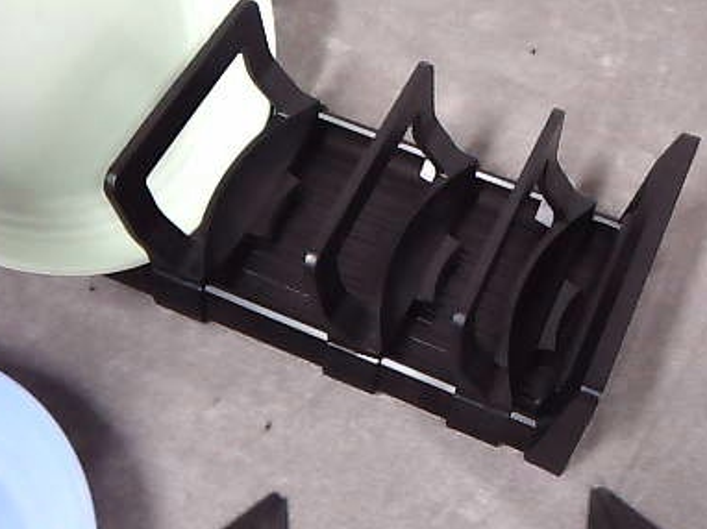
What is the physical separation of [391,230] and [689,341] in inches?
5.48

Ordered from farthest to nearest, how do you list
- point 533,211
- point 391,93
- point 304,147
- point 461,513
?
point 391,93 → point 304,147 → point 533,211 → point 461,513

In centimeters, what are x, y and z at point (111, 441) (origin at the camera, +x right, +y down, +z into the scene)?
(-9.6, 7.1, 34.2)

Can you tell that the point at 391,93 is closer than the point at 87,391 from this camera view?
No

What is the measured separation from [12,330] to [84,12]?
0.446ft

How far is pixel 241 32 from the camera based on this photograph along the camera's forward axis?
0.354 m

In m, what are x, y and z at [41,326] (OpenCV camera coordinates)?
(-0.132, 0.027, 0.371)

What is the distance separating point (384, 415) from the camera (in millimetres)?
340

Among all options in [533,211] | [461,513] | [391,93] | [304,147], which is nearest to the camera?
[461,513]

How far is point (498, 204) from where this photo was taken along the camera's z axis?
1.234 ft

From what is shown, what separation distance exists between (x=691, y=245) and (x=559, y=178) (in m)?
0.077

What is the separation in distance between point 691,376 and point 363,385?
0.455 ft

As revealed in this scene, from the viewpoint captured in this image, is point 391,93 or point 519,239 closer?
point 519,239

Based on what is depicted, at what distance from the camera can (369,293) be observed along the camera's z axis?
0.353m

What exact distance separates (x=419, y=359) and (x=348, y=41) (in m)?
0.195

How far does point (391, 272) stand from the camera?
34.2 cm

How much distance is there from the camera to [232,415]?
0.345m

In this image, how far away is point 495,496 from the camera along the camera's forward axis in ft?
1.049

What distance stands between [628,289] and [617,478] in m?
0.089

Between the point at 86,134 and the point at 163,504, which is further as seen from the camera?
the point at 86,134

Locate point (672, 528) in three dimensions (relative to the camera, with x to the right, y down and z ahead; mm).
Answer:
(123, 102, 308)

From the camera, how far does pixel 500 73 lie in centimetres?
43.3

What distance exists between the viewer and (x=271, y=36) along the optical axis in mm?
394
